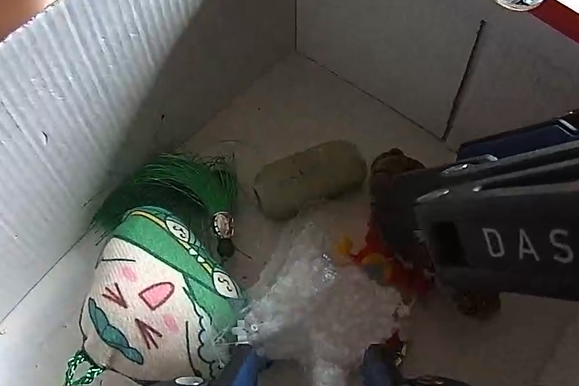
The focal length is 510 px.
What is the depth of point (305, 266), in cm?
18.4
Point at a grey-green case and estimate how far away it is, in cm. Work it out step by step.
Pixel: (309, 177)
Opposite edges: (256, 201), (361, 155)
Size in pixels = √((361 - 256)² + (201 - 155)²) = 115 px
Actual size ≈ 5.2 cm
Distance = focal length · actual size / size in pixels = 510 · 5.2 / 115 = 23.1 cm
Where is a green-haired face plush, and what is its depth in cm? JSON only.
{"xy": [153, 286], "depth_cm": 16.7}
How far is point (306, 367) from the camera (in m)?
0.178
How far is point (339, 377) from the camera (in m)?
0.174
